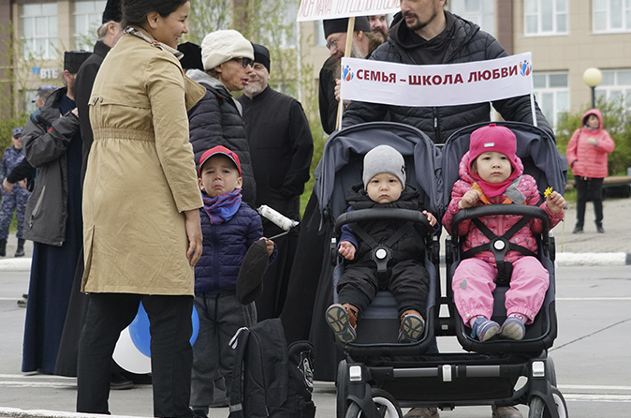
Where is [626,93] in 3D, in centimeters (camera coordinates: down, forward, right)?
(-456, 4377, 1228)

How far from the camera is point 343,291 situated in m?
4.82

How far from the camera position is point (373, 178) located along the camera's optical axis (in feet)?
16.6

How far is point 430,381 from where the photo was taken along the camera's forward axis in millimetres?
4709

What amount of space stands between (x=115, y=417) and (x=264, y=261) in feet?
3.28

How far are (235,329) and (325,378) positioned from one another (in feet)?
2.58

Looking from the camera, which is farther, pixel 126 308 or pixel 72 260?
pixel 72 260

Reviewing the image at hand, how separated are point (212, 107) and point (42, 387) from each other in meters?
2.21

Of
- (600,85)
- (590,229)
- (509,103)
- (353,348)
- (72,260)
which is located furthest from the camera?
(600,85)

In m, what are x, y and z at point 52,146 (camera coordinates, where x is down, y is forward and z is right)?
(-0.40, 7.12, -1.68)

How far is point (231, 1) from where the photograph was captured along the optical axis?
96.8ft

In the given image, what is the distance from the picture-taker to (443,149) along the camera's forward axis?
5.20 meters

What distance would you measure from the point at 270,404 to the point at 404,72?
1.72 meters

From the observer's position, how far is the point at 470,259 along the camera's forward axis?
4905 millimetres

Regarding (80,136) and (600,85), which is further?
(600,85)

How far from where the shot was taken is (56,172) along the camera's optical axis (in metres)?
7.25

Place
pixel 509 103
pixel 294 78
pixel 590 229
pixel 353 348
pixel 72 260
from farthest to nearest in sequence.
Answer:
1. pixel 294 78
2. pixel 590 229
3. pixel 72 260
4. pixel 509 103
5. pixel 353 348

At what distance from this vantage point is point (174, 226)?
4823mm

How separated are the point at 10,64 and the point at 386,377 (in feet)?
145

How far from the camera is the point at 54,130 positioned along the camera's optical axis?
7145 mm

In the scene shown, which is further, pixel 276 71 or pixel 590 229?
pixel 276 71

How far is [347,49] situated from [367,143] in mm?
1453

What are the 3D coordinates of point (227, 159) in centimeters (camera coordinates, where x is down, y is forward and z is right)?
(-26, 592, -47)
